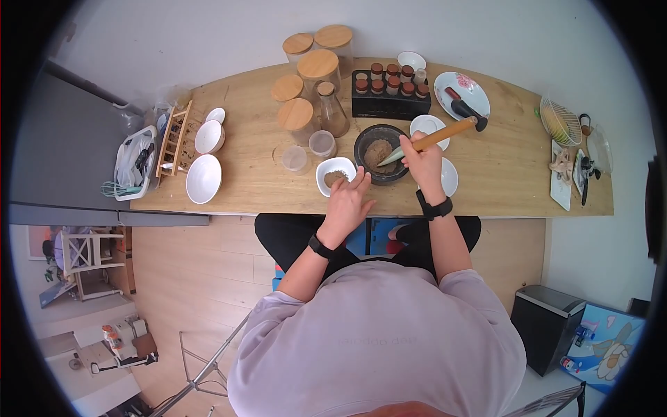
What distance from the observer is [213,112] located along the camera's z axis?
59.3cm

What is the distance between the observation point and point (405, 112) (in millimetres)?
518

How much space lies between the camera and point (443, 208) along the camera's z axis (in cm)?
35.4

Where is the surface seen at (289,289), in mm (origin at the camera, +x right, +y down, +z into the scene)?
(-94, 158, 401)

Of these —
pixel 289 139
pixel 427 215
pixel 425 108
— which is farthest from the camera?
pixel 289 139

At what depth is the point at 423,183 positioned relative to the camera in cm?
36.2

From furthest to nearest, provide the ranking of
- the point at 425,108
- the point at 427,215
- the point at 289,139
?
1. the point at 289,139
2. the point at 425,108
3. the point at 427,215

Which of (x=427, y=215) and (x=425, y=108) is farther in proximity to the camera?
(x=425, y=108)

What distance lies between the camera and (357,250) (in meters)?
1.09

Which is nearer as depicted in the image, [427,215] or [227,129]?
[427,215]

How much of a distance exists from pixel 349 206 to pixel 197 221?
1.37 metres

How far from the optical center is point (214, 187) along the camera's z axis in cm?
52.7

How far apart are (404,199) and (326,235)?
0.841 feet

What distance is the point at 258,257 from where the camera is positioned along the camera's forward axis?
136.7cm

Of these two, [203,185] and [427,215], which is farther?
[203,185]

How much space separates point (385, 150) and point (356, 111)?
151mm

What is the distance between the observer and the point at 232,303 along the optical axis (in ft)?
4.41

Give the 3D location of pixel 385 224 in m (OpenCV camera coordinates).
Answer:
(0.258, 0.075, 1.115)

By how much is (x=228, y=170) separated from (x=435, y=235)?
1.944ft

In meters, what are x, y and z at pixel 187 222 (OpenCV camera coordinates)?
(-1.100, 0.093, 1.291)

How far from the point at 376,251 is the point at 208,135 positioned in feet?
3.10

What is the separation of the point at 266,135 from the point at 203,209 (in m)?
0.31

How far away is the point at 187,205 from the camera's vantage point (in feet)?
1.96
